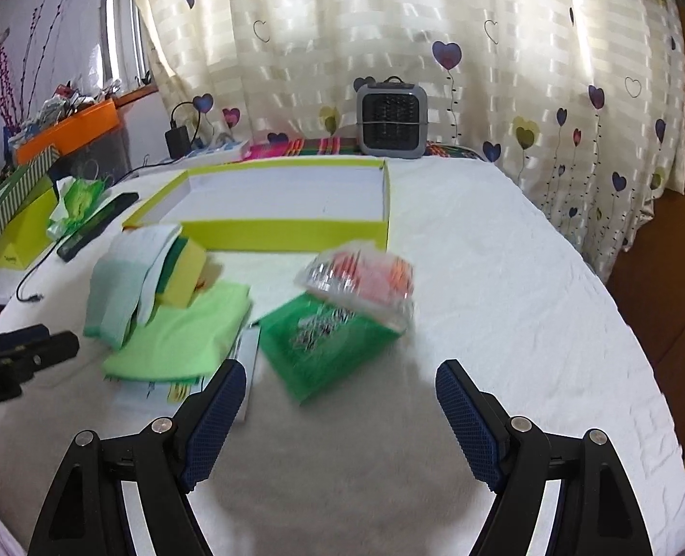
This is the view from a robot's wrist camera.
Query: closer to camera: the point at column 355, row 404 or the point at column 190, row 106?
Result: The point at column 355, row 404
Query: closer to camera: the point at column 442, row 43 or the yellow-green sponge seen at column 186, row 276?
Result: The yellow-green sponge seen at column 186, row 276
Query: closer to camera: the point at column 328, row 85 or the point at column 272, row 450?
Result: The point at column 272, row 450
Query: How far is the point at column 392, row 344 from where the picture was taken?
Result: 17.9 cm
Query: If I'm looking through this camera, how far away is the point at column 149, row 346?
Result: 15.6 cm
